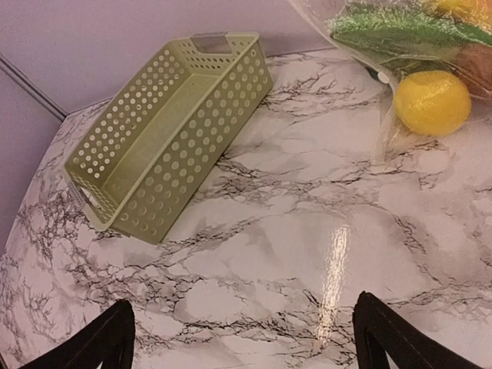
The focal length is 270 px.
Query: To shove the yellow lemon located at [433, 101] toward the middle of the image, which side of it do you press on, left or right?
Result: right
Query: Is the gripper's left side, from the camera's view, the side facing the yellow lemon?
Result: no
